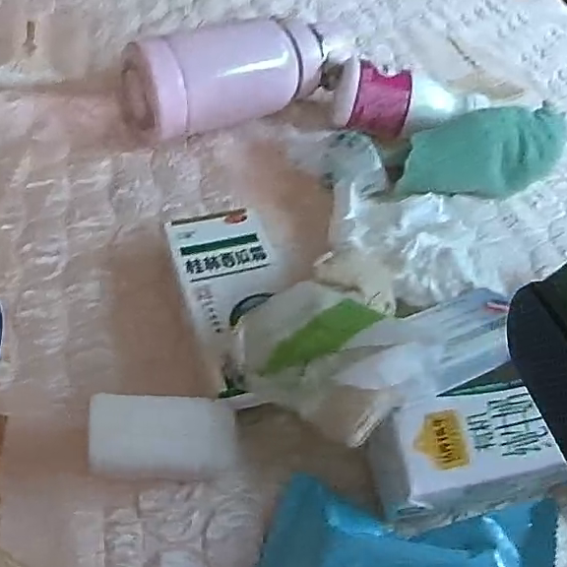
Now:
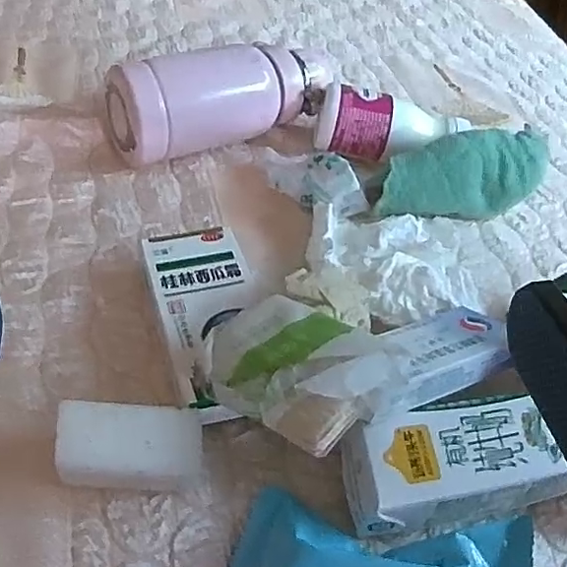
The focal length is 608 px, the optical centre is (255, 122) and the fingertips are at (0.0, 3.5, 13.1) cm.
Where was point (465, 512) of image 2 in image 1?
[491, 495]
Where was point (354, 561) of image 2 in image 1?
[384, 546]
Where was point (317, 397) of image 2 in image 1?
[352, 388]
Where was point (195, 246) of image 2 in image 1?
[219, 229]
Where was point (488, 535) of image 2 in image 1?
[513, 517]
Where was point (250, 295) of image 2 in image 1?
[277, 279]
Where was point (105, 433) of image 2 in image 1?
[136, 424]
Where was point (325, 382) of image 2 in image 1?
[359, 373]
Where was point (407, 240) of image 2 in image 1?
[429, 220]
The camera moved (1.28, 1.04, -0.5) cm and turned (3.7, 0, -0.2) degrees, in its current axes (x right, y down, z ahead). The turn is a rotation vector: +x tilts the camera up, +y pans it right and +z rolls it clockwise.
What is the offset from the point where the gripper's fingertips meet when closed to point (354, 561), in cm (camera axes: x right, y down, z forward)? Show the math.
Same point in image 1: (384, 546)
Lens distortion: large, but it mostly cancels out here
Without the rotation = (384, 546) rotated by (-3.7, 0, 0.2) degrees = (389, 608)
Shift in y = 608 - 561 = 47 px
Pixels from centre = 608 - 122 = 486 px
Depth = (focal length * move down - pixels from centre * move ahead) / shift = (608 * 1.04 - 486 * (-0.5)) / 47 = (632.32 - (-243)) / 47 = 875.32 / 47 = 18.6 cm
Right of the camera ≈ 3.8 cm
Down from the camera ≈ 16.9 cm
From the fingertips = (right, down, depth) - fingertips = (3.8, 16.9, 18.6) - (0.0, 3.5, 13.1) = (3.8, 13.4, 5.5) cm
Between the fingers? no
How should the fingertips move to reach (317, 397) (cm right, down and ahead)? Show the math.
Same point in image 1: (352, 388)
Lens distortion: large, but it mostly cancels out here
Without the rotation = (352, 388) rotated by (-3.7, 0, 0.2) degrees = (354, 437)
Shift in y = 437 - 397 = 40 px
Pixels from centre = 437 - 122 = 315 px
Depth = (focal length * move down - pixels from centre * move ahead) / shift = (608 * 1.04 - 315 * (-0.5)) / 40 = (632.32 - (-157.5)) / 40 = 789.82 / 40 = 19.7 cm
Right of the camera ≈ 2.2 cm
Down from the camera ≈ 9.7 cm
From the fingertips = (right, down, depth) - fingertips = (2.2, 9.7, 19.7) - (0.0, 3.5, 13.1) = (2.2, 6.2, 6.6) cm
Between the fingers? no
